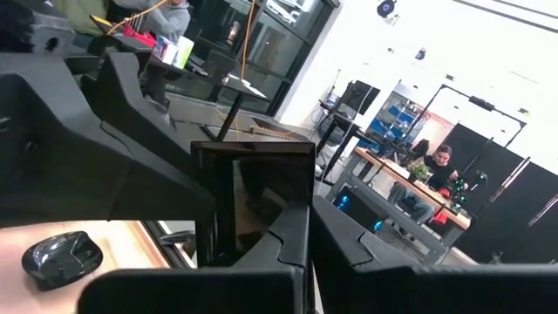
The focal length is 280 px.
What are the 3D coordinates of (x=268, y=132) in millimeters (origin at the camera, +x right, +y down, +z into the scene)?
(-280, -424, 4749)

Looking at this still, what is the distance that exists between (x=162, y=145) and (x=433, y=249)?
3144mm

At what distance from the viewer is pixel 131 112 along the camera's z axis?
0.127 m

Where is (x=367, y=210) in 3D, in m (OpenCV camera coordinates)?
(0.800, 0.514, 2.744)

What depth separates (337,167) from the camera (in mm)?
3813

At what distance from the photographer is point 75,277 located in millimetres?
385

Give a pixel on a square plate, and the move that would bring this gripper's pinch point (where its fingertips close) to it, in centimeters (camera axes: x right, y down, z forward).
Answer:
(253, 196), offset (-2.5, -0.1, 2.2)

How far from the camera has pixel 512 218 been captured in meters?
4.219

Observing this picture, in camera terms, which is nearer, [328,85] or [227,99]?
[227,99]

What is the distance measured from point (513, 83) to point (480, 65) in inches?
20.05

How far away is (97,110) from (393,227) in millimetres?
3433

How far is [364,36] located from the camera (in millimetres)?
5097

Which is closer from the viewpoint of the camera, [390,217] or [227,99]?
[390,217]

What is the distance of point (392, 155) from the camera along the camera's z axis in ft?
11.149

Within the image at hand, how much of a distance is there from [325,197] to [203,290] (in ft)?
10.923

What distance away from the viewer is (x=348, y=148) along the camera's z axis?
3736 mm

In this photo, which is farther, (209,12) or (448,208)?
(209,12)

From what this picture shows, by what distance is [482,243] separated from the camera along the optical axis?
14.521 feet
